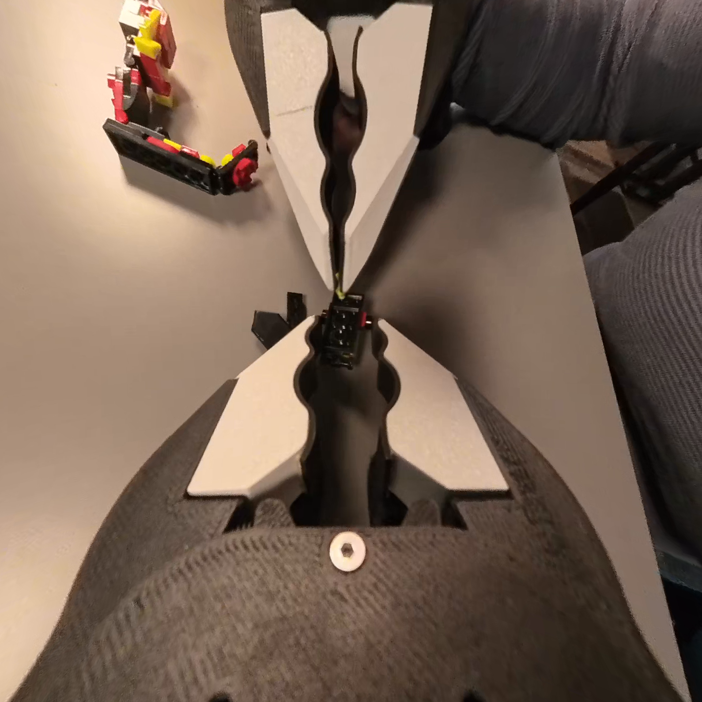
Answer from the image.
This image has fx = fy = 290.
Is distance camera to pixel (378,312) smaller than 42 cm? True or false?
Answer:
True.
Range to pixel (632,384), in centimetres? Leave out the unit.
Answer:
21.9
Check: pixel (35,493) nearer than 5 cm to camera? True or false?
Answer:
False.
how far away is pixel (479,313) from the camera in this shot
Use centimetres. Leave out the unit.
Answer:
20.0
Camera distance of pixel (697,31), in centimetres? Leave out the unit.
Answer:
20.6
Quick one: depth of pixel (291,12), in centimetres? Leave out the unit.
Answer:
10.8
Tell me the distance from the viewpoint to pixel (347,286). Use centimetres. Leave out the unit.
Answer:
13.2
